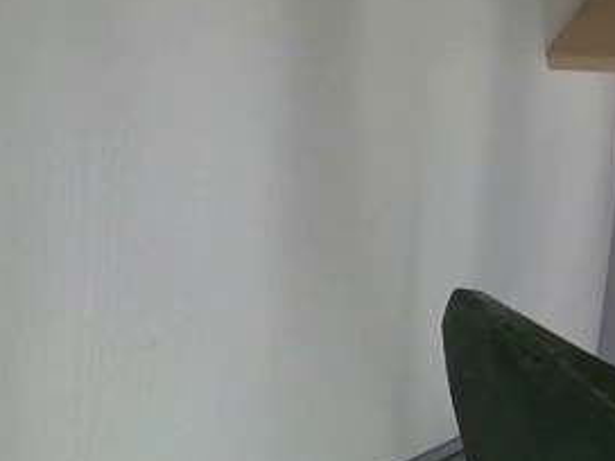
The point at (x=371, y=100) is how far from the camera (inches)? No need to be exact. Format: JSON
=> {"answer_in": 21}
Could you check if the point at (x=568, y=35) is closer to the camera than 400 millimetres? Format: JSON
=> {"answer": false}
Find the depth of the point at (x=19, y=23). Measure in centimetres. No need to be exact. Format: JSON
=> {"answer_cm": 33}
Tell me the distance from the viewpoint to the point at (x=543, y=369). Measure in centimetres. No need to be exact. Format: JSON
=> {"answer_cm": 11}
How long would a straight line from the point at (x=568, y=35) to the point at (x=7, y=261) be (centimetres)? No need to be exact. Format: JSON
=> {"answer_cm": 50}
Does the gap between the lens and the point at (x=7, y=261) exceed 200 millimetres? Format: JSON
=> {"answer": true}
